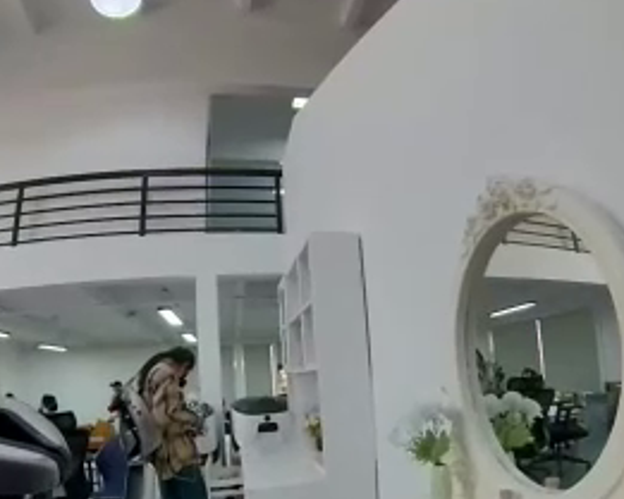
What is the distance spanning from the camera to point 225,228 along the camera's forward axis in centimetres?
404.3

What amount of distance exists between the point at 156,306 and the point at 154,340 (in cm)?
148.6

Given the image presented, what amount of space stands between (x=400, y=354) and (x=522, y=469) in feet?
2.181

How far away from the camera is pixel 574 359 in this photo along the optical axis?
58.3 centimetres

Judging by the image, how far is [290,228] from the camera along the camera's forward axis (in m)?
3.745

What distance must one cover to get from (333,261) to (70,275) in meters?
3.114

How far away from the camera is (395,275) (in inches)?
53.94

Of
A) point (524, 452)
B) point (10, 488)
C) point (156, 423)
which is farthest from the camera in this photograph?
point (156, 423)

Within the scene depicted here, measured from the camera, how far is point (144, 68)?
453.5cm

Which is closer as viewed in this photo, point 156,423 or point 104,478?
point 156,423

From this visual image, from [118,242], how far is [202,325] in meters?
1.302

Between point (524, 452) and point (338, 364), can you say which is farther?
point (338, 364)

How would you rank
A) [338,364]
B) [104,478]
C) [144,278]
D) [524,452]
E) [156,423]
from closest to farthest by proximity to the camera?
1. [524,452]
2. [338,364]
3. [156,423]
4. [104,478]
5. [144,278]

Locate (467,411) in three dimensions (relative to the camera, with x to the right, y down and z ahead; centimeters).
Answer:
(39.9, 39.5, 80.1)

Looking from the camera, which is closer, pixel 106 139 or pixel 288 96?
pixel 106 139

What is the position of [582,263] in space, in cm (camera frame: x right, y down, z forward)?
(49.4, 0.1, 58.1)

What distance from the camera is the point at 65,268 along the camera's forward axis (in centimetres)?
343.6

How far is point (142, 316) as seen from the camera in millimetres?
4567

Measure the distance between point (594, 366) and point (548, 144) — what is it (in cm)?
44.3

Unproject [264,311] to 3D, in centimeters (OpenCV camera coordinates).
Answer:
(-61.4, 77.8, 455.3)

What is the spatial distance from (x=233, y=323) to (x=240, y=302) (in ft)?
1.067

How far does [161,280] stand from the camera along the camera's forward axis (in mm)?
3615

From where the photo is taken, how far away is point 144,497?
158.5cm
